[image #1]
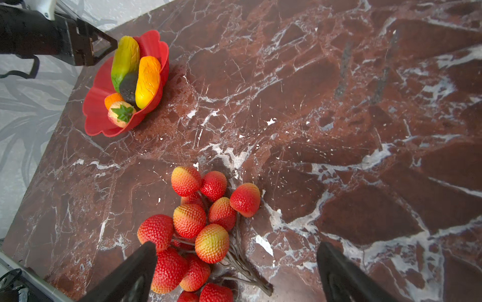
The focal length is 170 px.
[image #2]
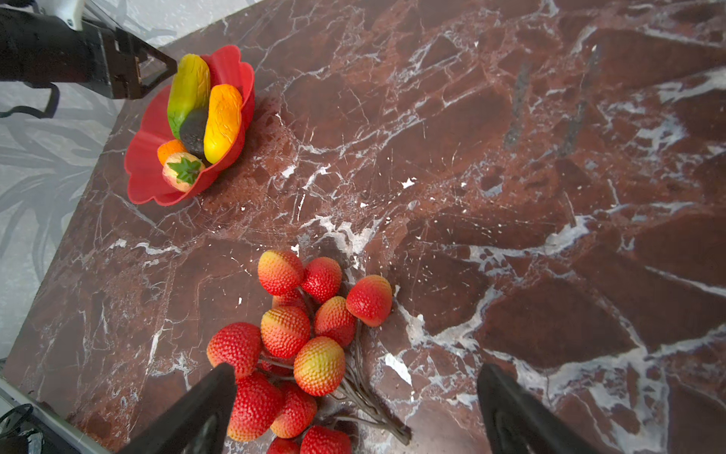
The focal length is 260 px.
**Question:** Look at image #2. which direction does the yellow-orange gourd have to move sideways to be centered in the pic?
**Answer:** right

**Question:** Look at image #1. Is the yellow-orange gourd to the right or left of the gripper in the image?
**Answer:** left

